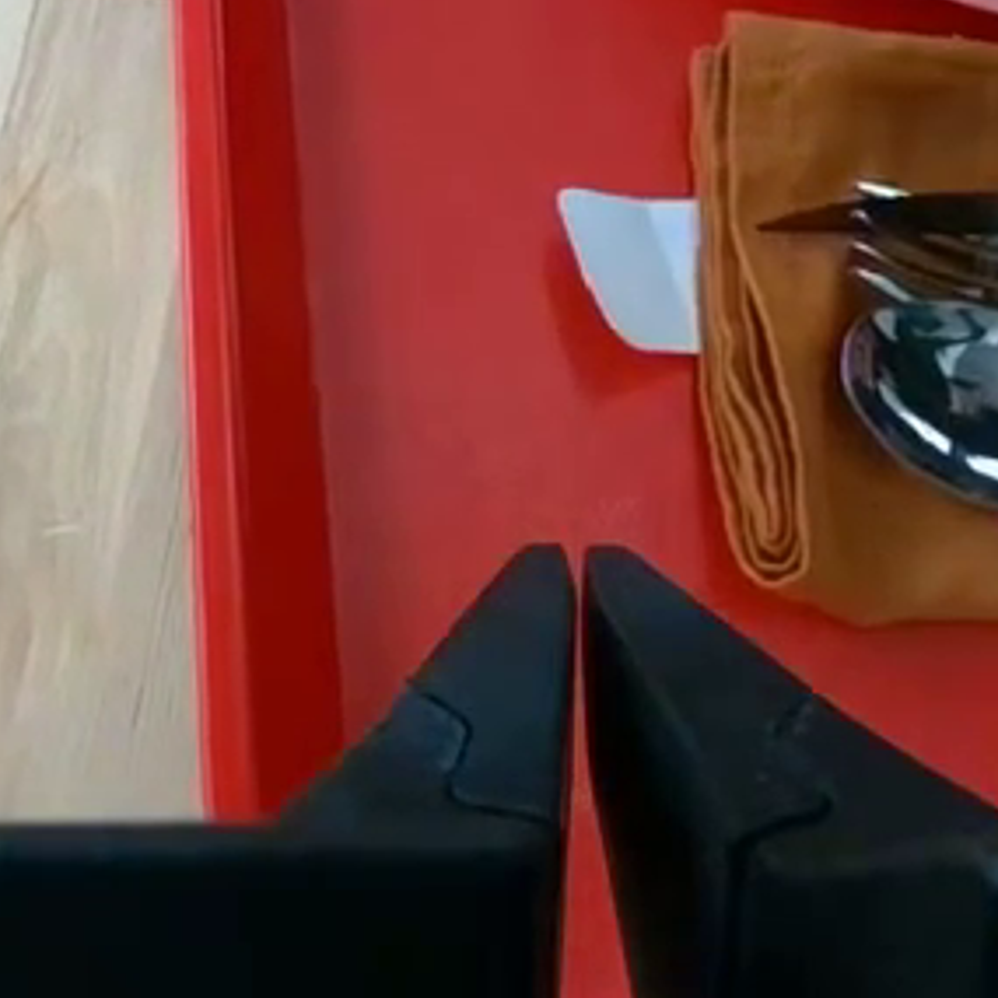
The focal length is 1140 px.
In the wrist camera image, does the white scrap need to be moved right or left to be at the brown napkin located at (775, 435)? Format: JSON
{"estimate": "right"}
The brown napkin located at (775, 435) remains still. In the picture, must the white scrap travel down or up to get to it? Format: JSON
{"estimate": "down"}
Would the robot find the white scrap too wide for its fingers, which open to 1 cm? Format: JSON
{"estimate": true}
